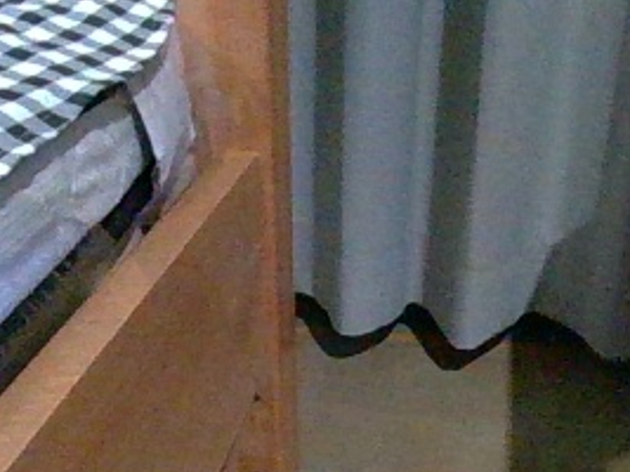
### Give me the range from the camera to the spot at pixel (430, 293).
1077 millimeters

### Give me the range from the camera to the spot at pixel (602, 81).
943 millimeters

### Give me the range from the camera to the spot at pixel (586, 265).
1019 millimeters

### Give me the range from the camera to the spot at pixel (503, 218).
988 millimeters

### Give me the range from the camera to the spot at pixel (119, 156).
443 millimeters

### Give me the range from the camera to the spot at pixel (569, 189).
999 millimeters

